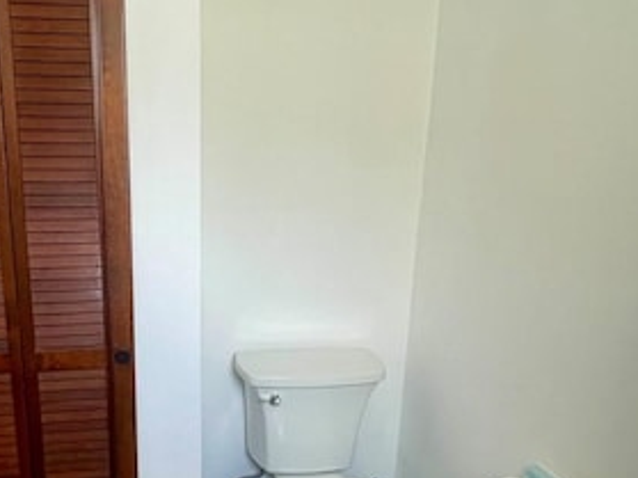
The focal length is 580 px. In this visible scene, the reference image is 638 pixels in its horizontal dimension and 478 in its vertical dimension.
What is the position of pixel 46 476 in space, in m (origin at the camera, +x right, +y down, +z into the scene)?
(-0.70, 0.61, 1.34)

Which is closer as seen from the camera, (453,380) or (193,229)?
(193,229)

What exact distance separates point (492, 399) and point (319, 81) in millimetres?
1009

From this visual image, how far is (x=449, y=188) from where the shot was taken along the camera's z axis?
5.84 feet

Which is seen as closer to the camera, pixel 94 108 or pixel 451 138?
pixel 94 108

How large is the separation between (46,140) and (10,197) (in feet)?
0.51

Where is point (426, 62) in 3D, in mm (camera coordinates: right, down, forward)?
(293, -512, 1864)

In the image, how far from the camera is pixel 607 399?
122 centimetres

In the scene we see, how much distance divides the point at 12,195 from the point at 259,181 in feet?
2.43

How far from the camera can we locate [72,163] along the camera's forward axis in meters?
1.25

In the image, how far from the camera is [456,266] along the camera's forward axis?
5.68ft

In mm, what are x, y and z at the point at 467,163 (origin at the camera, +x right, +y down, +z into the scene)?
(380, -193, 1698)

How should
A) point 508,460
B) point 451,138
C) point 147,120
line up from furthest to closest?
point 451,138 → point 508,460 → point 147,120

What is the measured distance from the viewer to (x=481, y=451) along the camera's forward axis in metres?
1.58

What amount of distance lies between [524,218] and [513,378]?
1.26 ft

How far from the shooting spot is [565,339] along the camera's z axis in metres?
1.33

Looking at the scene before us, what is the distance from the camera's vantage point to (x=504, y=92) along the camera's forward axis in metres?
1.56

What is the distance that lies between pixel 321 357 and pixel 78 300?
0.79 metres

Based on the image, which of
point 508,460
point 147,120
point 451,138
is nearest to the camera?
point 147,120

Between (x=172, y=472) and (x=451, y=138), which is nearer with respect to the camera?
(x=172, y=472)

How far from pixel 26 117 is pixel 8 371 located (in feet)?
1.97

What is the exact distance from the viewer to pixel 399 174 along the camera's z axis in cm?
190

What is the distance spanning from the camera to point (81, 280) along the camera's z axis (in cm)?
129
